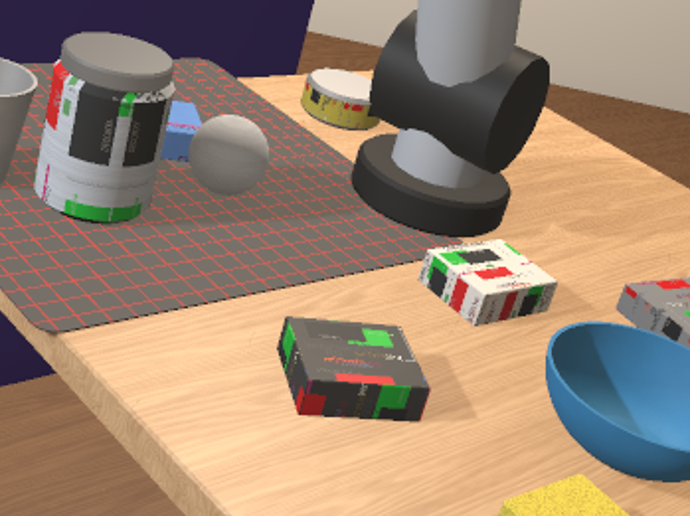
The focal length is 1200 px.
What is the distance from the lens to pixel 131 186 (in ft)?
2.94

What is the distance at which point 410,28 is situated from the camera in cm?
102.1

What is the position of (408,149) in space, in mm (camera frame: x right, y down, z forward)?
(55, -95, 1049)

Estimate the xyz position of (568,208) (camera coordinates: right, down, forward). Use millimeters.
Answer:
(219, -49, 1174)

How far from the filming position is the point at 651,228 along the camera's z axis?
1184mm

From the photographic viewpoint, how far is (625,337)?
2.845ft

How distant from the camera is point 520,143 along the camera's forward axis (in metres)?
1.06

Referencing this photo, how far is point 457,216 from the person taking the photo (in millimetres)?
1030

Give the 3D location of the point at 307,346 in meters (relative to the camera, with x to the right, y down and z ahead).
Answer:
(-0.024, 0.057, 0.783)

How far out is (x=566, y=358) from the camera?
0.85 metres

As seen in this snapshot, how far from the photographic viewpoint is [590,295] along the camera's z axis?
3.338 feet

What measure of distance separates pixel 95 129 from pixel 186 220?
119 mm

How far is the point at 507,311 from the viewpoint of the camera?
0.94 metres
